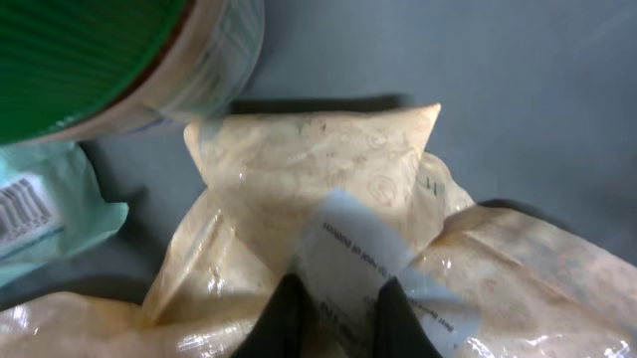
Answer false or true: in the wrist camera view, the gripper is to the right of the soft green-and-white plastic tissue pack seen at (58, 218).
True.
If I widen the canvas only on the side where the soft green-and-white plastic tissue pack seen at (58, 218) lies relative to the gripper, do I extend the right or left edge?
Left.
